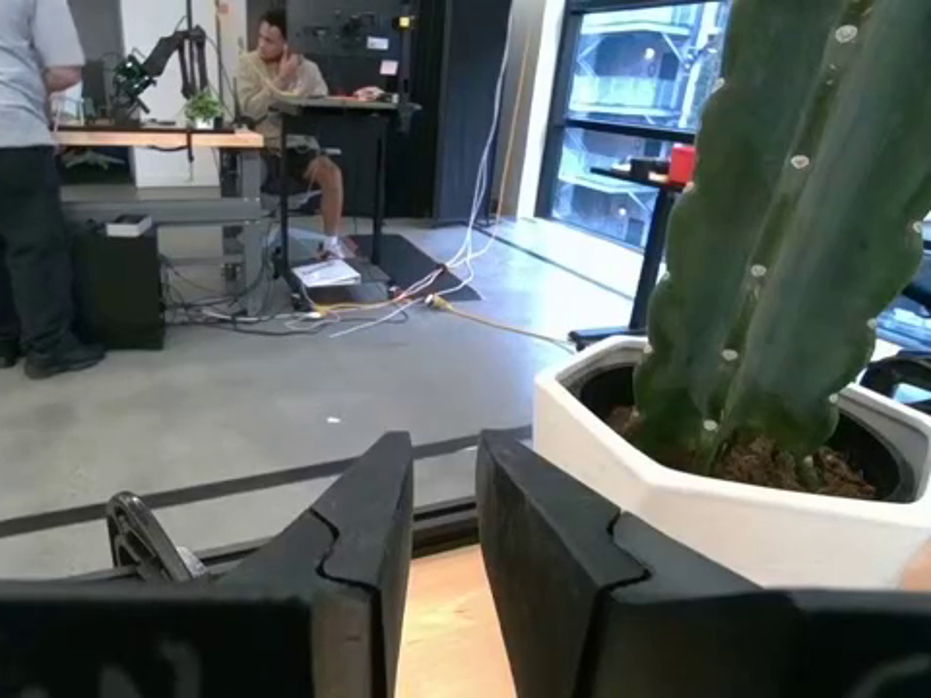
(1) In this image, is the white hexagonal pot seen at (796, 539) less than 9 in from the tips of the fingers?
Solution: yes
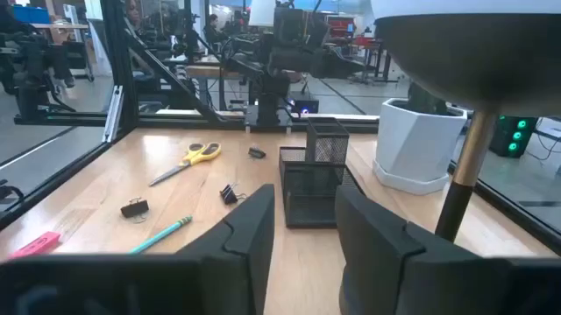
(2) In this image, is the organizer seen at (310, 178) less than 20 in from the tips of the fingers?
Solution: yes
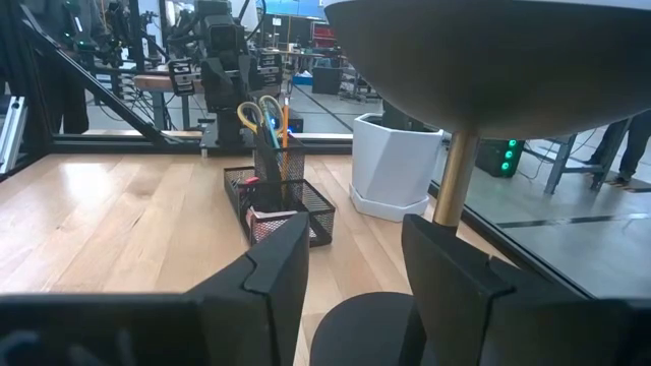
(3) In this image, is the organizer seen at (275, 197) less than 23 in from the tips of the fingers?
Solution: yes
